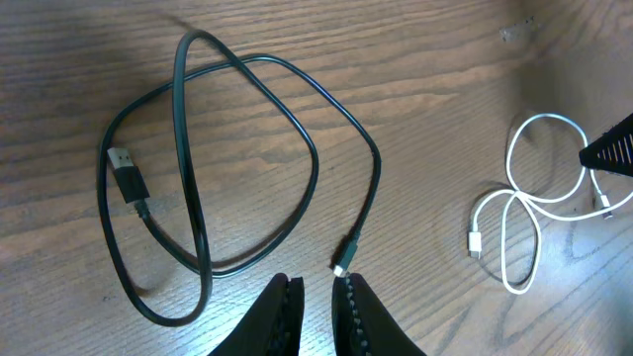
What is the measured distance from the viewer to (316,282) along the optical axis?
232 millimetres

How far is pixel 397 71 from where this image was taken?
0.946 feet

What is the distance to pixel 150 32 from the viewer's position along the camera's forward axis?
209 mm

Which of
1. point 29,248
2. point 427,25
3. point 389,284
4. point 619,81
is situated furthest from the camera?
point 619,81

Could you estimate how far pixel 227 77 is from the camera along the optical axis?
22.6 cm

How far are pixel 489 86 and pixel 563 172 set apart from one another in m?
0.141

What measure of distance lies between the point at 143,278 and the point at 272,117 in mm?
133

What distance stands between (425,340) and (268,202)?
6.84 inches

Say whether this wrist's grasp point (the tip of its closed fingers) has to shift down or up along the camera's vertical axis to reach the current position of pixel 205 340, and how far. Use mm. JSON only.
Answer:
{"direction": "down", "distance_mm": 67}

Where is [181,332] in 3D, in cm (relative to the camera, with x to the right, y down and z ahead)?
(-8.3, 9.4, 19.3)

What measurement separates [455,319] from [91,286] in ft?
0.895

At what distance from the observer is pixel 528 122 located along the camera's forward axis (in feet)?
1.161

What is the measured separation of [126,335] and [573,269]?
0.427 meters

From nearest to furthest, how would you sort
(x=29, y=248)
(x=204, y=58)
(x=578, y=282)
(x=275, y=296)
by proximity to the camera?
(x=275, y=296)
(x=29, y=248)
(x=204, y=58)
(x=578, y=282)

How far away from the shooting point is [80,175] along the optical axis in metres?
0.184

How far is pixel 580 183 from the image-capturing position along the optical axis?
0.378 meters

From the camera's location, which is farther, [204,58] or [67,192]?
[204,58]

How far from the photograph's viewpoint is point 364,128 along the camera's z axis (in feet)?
0.872

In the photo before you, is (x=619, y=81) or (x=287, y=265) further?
(x=619, y=81)

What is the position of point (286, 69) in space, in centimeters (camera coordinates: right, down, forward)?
(-2.5, -8.3, 24.5)

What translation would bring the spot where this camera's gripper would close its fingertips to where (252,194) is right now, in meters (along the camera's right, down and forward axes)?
(-0.045, -0.023, 0.127)

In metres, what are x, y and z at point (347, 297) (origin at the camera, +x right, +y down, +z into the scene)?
(0.007, 0.030, 0.081)

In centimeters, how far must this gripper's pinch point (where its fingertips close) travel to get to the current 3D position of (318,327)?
15.2

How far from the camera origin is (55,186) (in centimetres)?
17.8

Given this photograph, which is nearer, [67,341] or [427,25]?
[67,341]

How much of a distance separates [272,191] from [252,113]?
0.189ft

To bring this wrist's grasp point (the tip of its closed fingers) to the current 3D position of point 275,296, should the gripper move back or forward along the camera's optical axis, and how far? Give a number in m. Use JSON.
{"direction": "back", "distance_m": 0.018}
